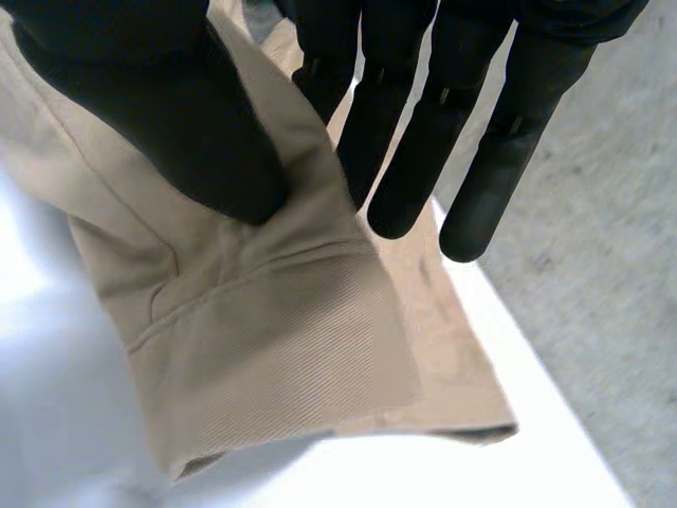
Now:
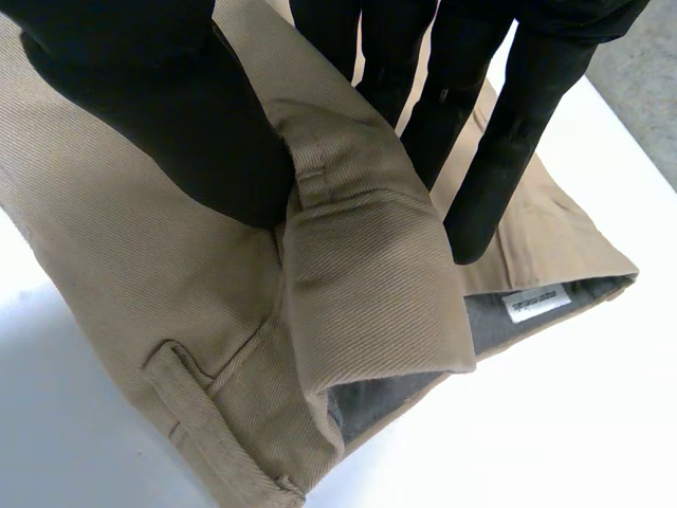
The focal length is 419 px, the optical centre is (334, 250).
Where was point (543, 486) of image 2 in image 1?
out of view
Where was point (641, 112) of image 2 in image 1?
[498, 262]
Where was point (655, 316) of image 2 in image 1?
out of view
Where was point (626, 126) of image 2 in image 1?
[485, 274]
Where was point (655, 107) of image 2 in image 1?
[510, 259]
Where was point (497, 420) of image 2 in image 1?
out of view
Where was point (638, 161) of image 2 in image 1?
[495, 315]
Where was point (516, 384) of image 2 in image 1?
out of view
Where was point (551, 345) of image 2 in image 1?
out of view
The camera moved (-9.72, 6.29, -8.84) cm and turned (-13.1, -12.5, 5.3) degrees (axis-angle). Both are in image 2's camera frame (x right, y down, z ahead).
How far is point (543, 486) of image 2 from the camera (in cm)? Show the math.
Match in image 1: out of view, so can't triangulate
Depth ≈ 20.4 cm
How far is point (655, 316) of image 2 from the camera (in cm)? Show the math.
Match in image 1: out of view, so can't triangulate
Depth ≈ 35.0 cm
